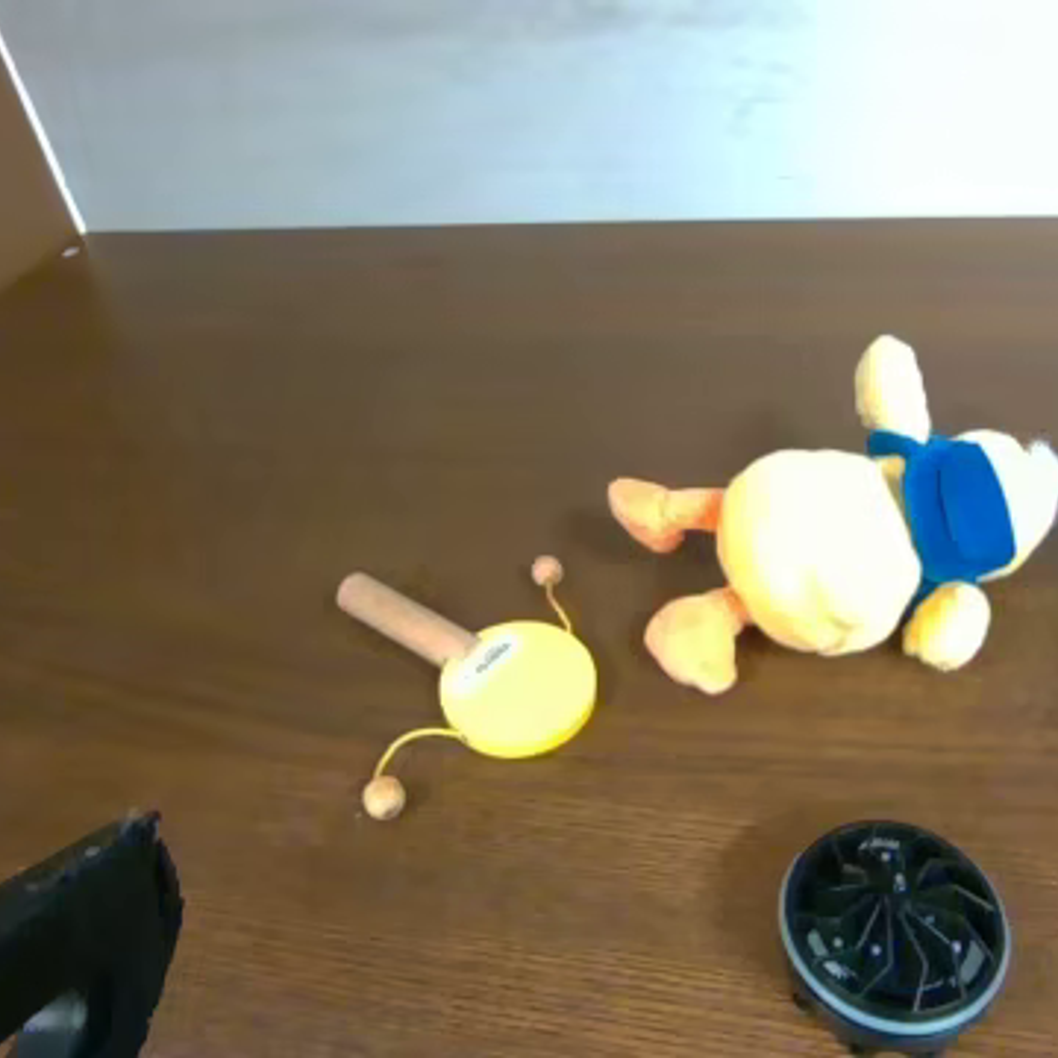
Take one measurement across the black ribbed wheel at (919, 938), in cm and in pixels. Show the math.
Actual span ~ 5.1 cm
Opposite edges: (783, 938), (1009, 938)
Span in the image = 1009 - 783 = 226 px
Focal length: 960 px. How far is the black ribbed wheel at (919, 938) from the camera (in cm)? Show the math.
Depth = focal length * actual span / span in the image = 960 * 5.1 / 226 = 21.7 cm
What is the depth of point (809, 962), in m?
0.217
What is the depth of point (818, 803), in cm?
27.4
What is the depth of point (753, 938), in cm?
24.4
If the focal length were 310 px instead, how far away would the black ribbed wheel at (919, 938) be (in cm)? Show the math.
Depth = focal length * actual span / span in the image = 310 * 5.1 / 226 = 7.0 cm
